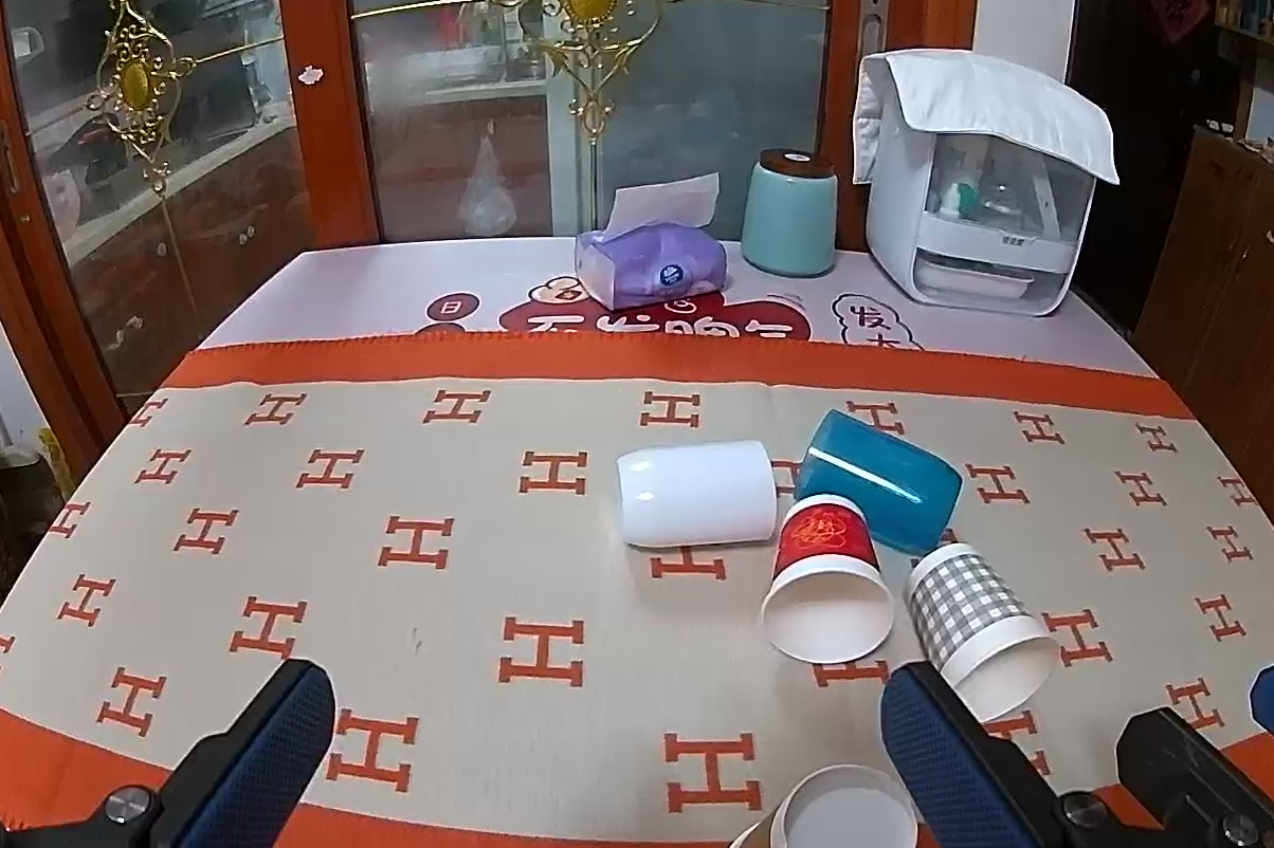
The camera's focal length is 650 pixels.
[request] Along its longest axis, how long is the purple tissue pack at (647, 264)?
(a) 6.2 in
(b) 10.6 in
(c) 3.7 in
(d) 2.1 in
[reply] (a)
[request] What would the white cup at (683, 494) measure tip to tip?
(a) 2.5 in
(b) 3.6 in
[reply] (b)
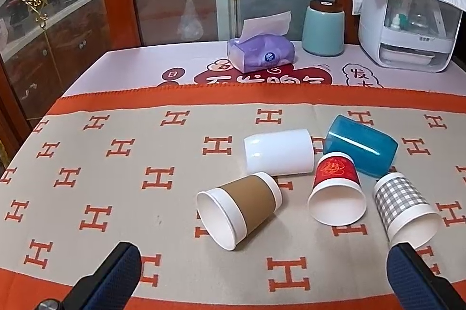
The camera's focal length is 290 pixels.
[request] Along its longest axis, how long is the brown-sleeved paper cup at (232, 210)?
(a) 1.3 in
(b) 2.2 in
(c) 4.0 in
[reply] (c)
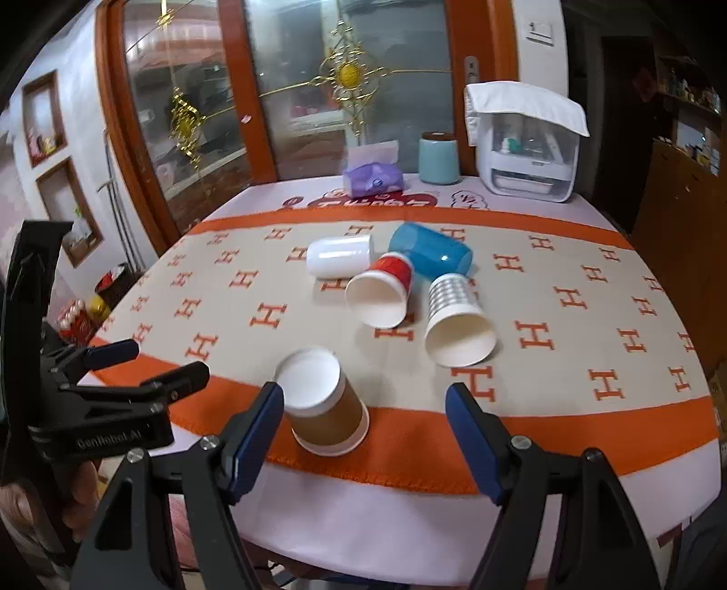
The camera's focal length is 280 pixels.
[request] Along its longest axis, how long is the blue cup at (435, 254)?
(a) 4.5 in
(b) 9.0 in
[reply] (a)
